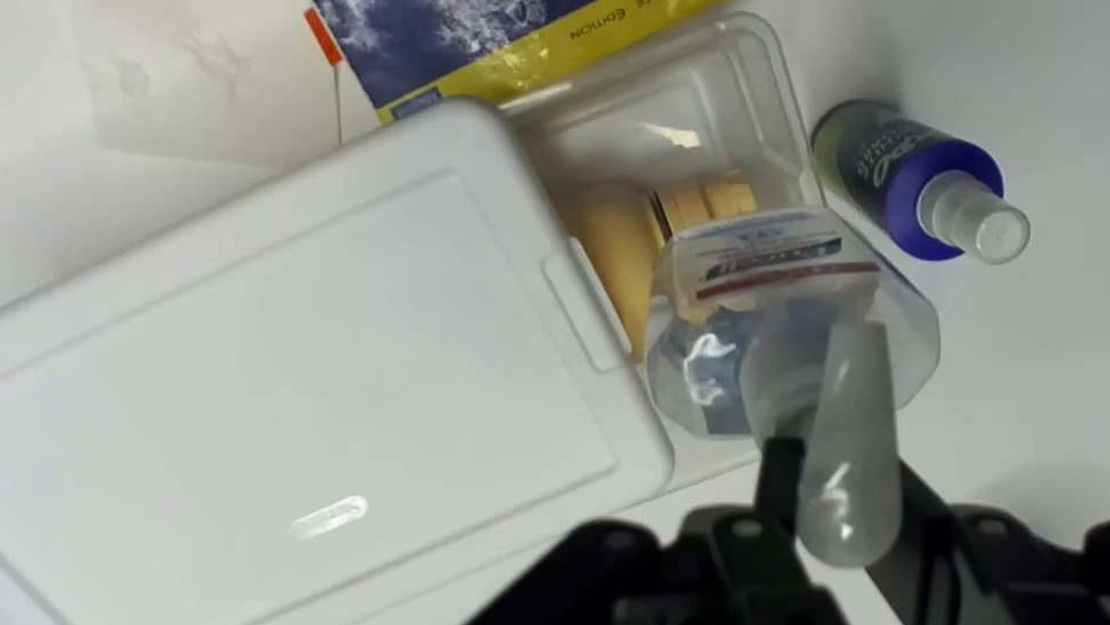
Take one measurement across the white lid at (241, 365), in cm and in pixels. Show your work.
True size: about 19.8 cm
Endpoints: (178, 228), (356, 617)
Size in pixels = sqrt((356 - 178)^2 + (617 - 228)^2) = 428 px
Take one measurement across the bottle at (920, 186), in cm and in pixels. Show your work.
True size: about 4.7 cm
Endpoints: (896, 243), (944, 133)
Size in pixels = sqrt((944 - 896)^2 + (243 - 133)^2) = 120 px
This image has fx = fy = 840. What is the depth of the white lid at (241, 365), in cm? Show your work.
Distance from the camera = focal length * true size / size in pixels = 840 * 19.8 / 428 = 38.9 cm
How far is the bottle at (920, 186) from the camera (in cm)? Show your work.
Distance from the camera = focal length * true size / size in pixels = 840 * 4.7 / 120 = 32.9 cm
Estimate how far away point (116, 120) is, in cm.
43.1
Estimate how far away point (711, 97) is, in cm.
45.2
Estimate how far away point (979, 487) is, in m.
0.58
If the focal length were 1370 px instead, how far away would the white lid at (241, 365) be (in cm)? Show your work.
Distance from the camera = focal length * true size / size in pixels = 1370 * 19.8 / 428 = 63.4 cm
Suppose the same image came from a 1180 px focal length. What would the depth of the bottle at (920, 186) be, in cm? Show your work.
Distance from the camera = focal length * true size / size in pixels = 1180 * 4.7 / 120 = 46.2 cm
